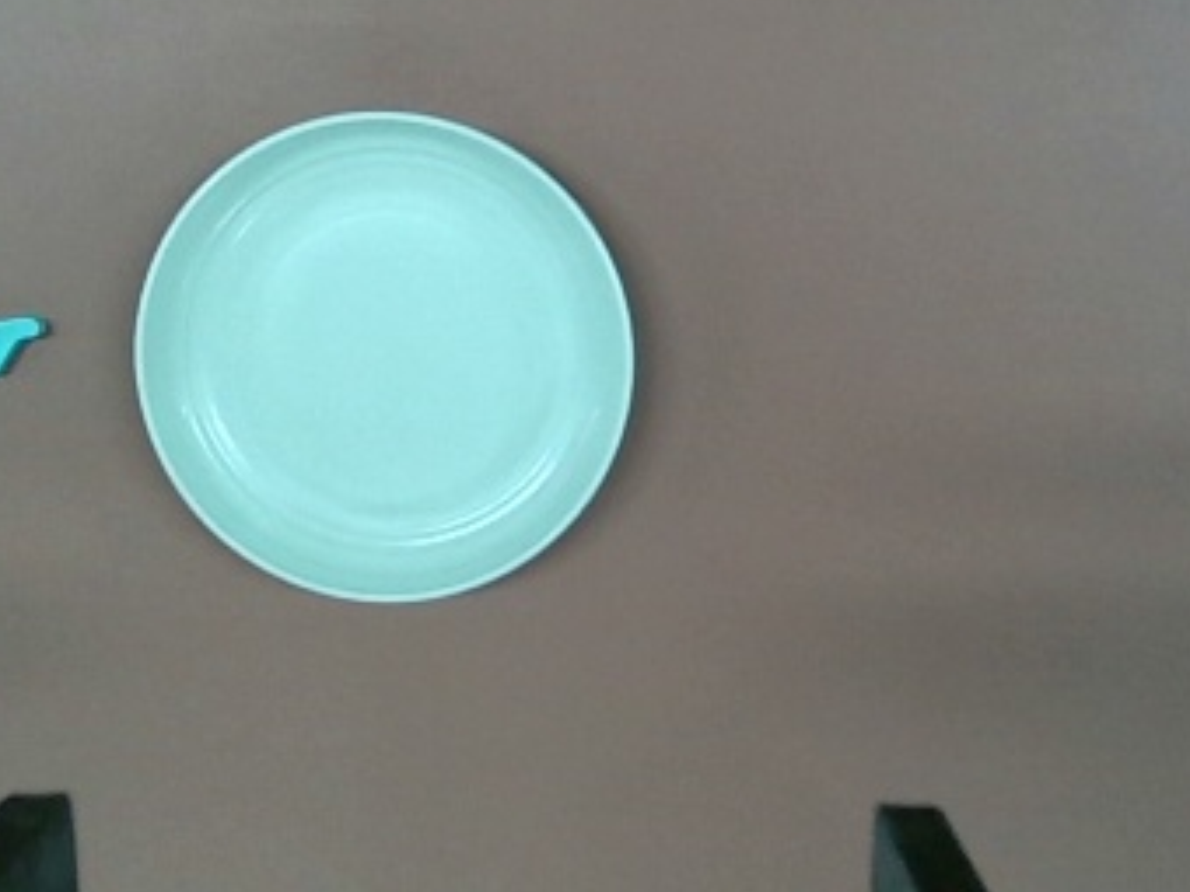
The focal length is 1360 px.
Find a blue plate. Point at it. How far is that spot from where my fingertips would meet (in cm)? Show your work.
Where the fingertips would meet: at (486, 834), depth ≈ 16.4 cm
Blue plate: at (383, 355), depth ≈ 55.9 cm
Ahead = object depth - fingertip depth = 55.9 - 16.4 = 39.5 cm
Right of the fingertips ≈ -6.8 cm
Down from the fingertips ≈ -5.4 cm
Distance = √(ahead² + right² + down²) = √(39.5² + (-6.8)² + (-5.4)²) = 40.4 cm
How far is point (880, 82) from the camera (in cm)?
54.3
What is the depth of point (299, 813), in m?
0.596
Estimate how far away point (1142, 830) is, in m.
0.587
